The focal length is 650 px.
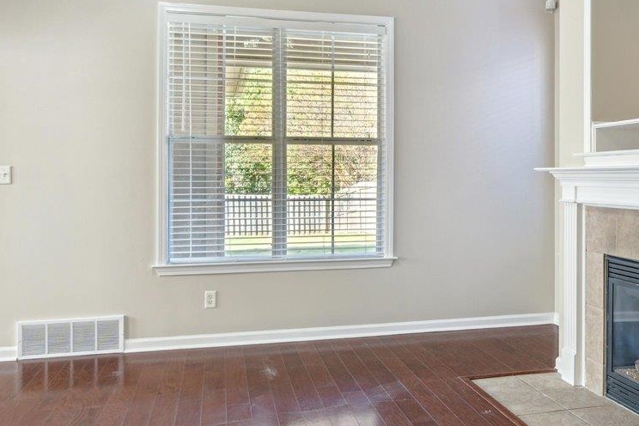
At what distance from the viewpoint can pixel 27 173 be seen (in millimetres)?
4623

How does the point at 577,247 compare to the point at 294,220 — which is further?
the point at 294,220

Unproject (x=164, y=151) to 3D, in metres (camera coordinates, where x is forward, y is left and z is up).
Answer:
(4.69, 1.05, 0.43)

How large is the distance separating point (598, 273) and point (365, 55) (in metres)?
2.42

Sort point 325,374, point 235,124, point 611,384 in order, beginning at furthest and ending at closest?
1. point 235,124
2. point 325,374
3. point 611,384

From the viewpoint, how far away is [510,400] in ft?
11.3

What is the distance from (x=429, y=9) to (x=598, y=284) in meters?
2.57

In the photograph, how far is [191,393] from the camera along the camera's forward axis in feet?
12.5

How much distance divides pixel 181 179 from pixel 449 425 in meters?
2.57

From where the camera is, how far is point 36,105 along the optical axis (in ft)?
15.1

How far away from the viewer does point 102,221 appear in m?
4.69

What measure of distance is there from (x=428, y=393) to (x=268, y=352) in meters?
1.37

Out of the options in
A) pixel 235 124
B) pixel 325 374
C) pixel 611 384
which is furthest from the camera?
pixel 235 124

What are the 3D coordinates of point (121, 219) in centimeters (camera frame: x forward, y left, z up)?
(471, 133, -4)

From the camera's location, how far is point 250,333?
4.85 m

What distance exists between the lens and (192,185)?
4.75 meters

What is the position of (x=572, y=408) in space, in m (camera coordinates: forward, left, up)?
(3.28, -1.31, -1.01)

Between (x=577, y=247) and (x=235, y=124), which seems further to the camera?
(x=235, y=124)

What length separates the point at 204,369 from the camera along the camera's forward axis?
4.27 meters

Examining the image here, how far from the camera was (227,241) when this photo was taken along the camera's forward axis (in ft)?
15.8

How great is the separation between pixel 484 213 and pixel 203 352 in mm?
2330

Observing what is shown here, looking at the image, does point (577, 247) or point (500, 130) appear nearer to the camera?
point (577, 247)

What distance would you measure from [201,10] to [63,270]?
2002 millimetres
